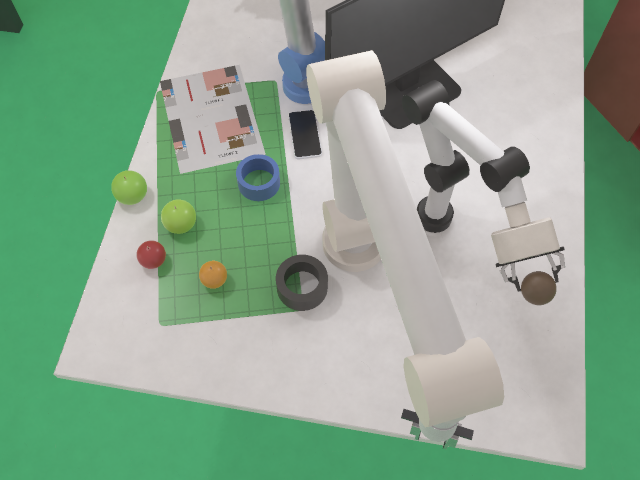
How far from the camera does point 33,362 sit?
95.54 inches

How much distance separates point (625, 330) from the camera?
2486mm

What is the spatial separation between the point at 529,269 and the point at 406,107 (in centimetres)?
47.3

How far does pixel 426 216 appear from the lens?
1.584 m

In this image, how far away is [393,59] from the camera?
1630mm

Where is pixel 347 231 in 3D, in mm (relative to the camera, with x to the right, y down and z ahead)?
(56, -17, 1440)

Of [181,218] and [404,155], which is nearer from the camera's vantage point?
[181,218]

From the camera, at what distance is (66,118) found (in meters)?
2.926

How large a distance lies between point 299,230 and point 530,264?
1.718 ft

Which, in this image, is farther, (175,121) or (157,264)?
(175,121)

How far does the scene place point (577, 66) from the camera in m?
1.840

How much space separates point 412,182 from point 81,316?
0.807 metres

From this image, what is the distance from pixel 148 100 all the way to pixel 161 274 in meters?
1.614

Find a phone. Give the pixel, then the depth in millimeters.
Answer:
(305, 134), 1724 millimeters

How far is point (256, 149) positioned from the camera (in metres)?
1.711

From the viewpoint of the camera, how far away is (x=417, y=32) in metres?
1.603

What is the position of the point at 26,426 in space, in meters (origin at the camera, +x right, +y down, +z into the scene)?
(-0.971, 0.617, 2.323)

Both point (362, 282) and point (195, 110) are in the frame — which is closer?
point (362, 282)
